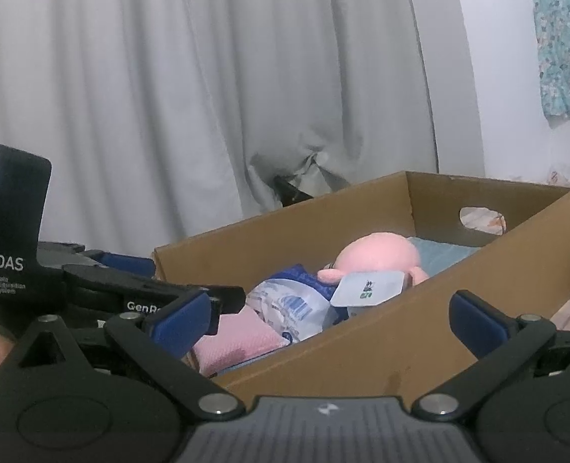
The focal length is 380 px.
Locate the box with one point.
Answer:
(402,329)

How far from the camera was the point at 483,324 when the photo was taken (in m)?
0.11

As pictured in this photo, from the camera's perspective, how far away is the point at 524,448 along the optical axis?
4.1 cm

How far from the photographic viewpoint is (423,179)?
0.47 metres

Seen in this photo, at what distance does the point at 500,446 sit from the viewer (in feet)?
0.14

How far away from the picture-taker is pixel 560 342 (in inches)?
3.08

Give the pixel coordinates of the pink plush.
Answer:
(375, 256)

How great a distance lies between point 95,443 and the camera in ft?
0.16

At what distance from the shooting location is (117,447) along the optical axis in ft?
0.16
